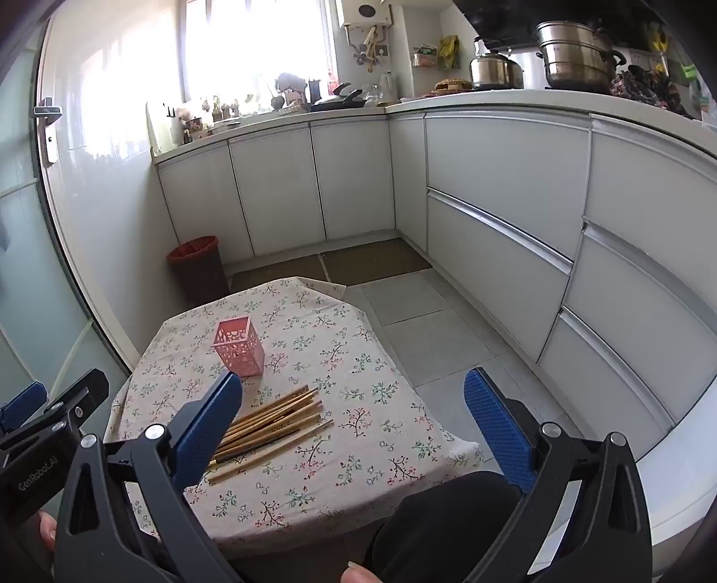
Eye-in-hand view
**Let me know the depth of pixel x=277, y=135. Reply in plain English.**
Pixel x=277, y=135 lies at roughly 1112 millimetres from the camera.

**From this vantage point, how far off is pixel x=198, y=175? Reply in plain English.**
Relative to the camera, pixel x=198, y=175 sits at a depth of 1103 millimetres.

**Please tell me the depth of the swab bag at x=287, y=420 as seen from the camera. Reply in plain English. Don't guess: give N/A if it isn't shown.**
N/A

